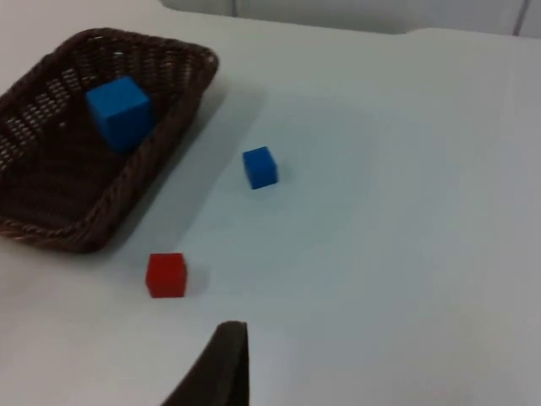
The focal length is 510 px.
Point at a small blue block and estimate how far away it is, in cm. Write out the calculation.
Position in the image: (259, 166)
Opposite edges: (254, 148), (266, 186)
Apparent size = sqrt((266 - 254)^2 + (186 - 148)^2) = 40 px
True size: about 4.1 cm
Depth = focal length * true size / apparent size = 510 * 4.1 / 40 = 52.3 cm
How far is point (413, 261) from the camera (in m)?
0.468
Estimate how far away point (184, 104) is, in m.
0.540
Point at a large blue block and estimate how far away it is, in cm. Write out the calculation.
Position in the image: (121, 112)
Opposite edges: (97, 125), (150, 103)
Apparent size = sqrt((150 - 97)^2 + (125 - 103)^2) = 57 px
True size: about 6.4 cm
Depth = focal length * true size / apparent size = 510 * 6.4 / 57 = 57.3 cm
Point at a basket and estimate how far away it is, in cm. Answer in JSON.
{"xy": [134, 37], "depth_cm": 61.7}
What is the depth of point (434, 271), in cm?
46.1
